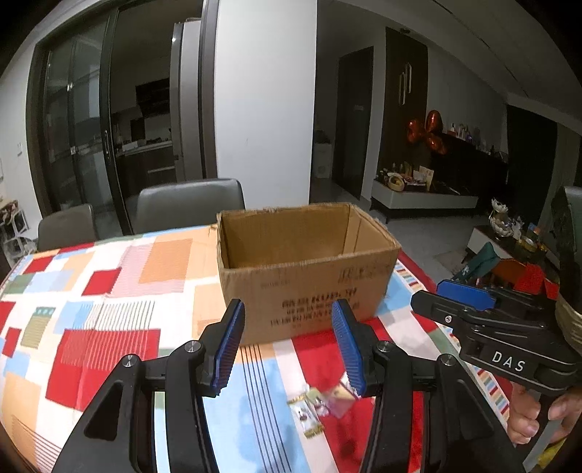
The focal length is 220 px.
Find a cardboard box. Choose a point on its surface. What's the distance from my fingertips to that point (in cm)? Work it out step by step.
Where the fingertips would meet: at (287, 305), depth ≈ 13.1 cm
Cardboard box: at (348, 258), depth ≈ 25.1 cm
Forward = object depth − fingertip depth = 25.1 − 13.1 = 12.0 cm
Right of the fingertips ≈ 7.0 cm
Down from the fingertips ≈ -2.2 cm
Total distance = √(forward² + right² + down²) = √(12.0² + 7.0² + (-2.2)²) = 14.1 cm
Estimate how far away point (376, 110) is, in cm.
209.0
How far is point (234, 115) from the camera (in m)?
1.09
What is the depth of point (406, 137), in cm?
213.1
